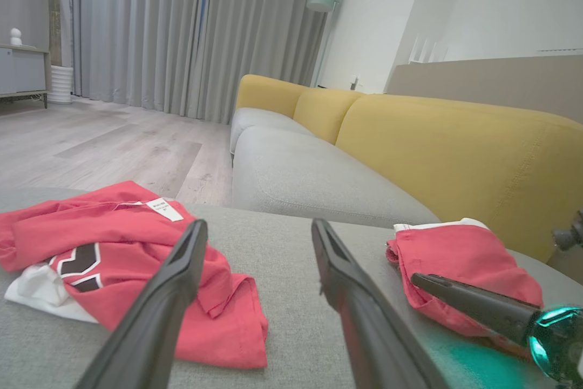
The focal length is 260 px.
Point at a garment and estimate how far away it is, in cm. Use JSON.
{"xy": [102, 238], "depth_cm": 20.7}
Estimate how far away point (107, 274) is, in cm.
19.3
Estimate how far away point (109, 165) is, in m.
1.454
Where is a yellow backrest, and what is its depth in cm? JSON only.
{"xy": [498, 165], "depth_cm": 66.3}
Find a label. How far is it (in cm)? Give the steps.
Position in the image: (157, 204)
Endpoints: (153, 200), (180, 219)
Size in the image = √((180 - 153)² + (219 - 200)²) = 33 px
Real size ≈ 3.5 cm
Distance from the camera = focal length · real size / size in the image = 260 · 3.5 / 33 = 27.6 cm
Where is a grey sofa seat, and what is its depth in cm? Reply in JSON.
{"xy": [299, 179], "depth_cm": 72.8}
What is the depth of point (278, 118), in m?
2.184
